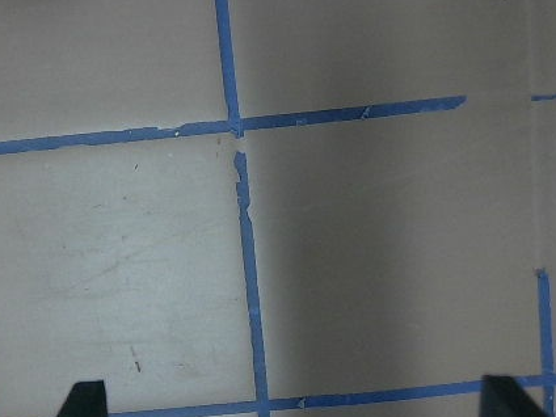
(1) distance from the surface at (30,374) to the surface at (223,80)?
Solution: Looks like 29.7 cm.
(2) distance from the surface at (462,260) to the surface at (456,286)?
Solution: Looks like 2.2 cm.
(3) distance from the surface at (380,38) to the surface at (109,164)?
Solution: Looks like 24.0 cm.
